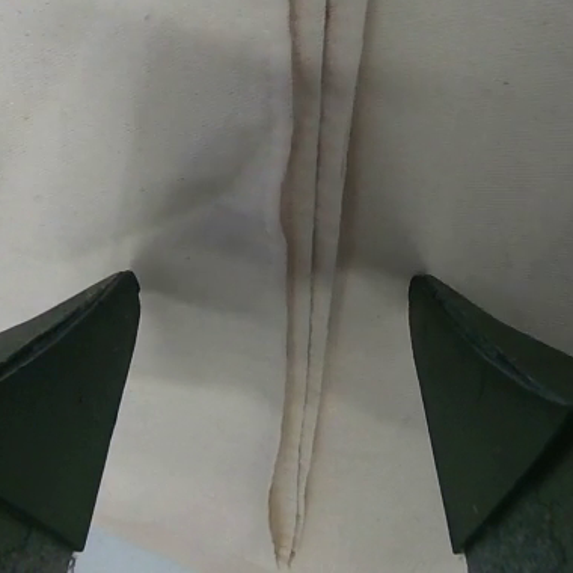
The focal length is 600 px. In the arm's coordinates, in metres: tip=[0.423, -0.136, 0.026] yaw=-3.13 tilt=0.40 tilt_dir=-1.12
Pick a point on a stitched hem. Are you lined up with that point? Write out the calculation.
Stitched hem: pixel (314, 226)
Going straight down, the gripper lands at: (281, 270)
Offset right in the image ≈ 0.009 m
Offset up in the image ≈ 0.014 m
Image right, in the arm's axes = (cos(yaw), sin(yaw)) = (cos(-3.13), sin(-3.13)) = (-1.000, -0.012)
Image up, in the arm's axes = (-sin(yaw), cos(yaw)) = (0.012, -1.000)
Move = offset right * image right + offset up * image up = 0.009 * (-1.000, -0.012) + 0.014 * (0.012, -1.000) = (-0.009, -0.014) m
New position = tip + move = (0.423, -0.136) + (-0.009, -0.014) = (0.414, -0.150) m
Length of the move = sqrt((-0.009)^2 + (-0.014)^2) = 0.017 m
Lined up (within 0.02 m)? 0.017 < 0.02, so yes
